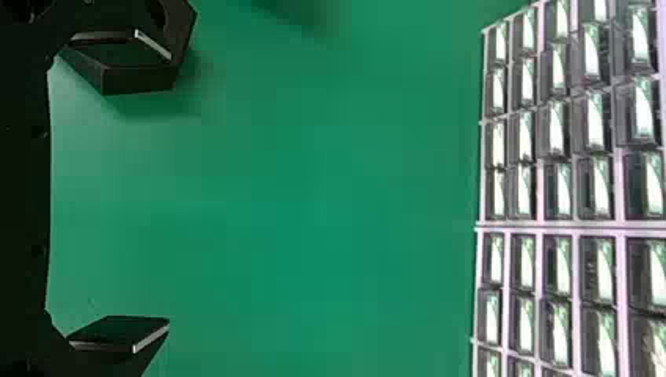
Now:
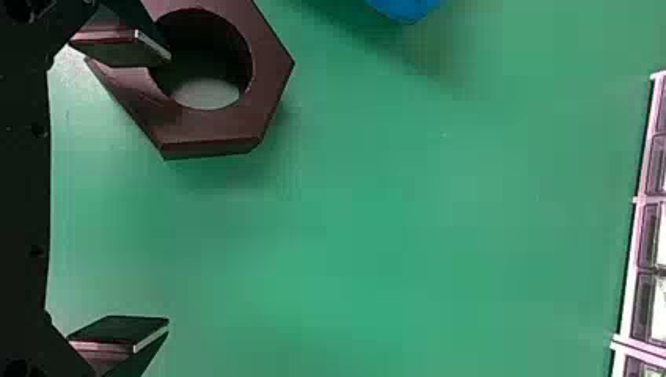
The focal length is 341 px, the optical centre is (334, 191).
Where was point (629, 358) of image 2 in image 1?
[485, 235]
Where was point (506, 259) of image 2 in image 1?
[386, 168]
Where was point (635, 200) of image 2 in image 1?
[480, 123]
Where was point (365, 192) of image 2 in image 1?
[267, 117]
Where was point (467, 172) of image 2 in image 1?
[347, 102]
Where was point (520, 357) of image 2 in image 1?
[407, 240]
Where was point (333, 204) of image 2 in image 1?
[243, 127]
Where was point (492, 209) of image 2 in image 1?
[370, 130]
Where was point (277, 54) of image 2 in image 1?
[181, 4]
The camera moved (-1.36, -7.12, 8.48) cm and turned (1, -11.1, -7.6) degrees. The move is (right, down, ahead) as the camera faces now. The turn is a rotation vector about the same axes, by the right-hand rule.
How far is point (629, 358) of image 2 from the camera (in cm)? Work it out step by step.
In image 1: (485, 235)
Lens distortion: small
Without the rotation = (485, 235) rotated by (-1, 11.1, 7.6) degrees = (564, 273)
Shift in y = 273 − 358 = -85 px
Pixels from centre = 273 − 191 = 82 px
Depth = (focal length × move down − pixels from centre × move ahead) ÷ shift = (341 × (-7.12) − 82 × 8.48) ÷ (-85) = (-2427.92 − 695.36) ÷ (-85) = -3123.28 ÷ (-85) = 36.7 cm
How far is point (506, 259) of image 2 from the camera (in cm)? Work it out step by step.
In image 1: (386, 168)
Lens distortion: small
Without the rotation = (386, 168) rotated by (-1, 11.1, 7.6) degrees = (459, 185)
Shift in y = 185 − 259 = -74 px
Pixels from centre = 185 − 191 = -6 px
Depth = (focal length × move down − pixels from centre × move ahead) ÷ shift = (341 × (-7.12) − (-6) × 8.48) ÷ (-74) = (-2427.92 − (-50.88)) ÷ (-74) = -2377.04 ÷ (-74) = 32.1 cm
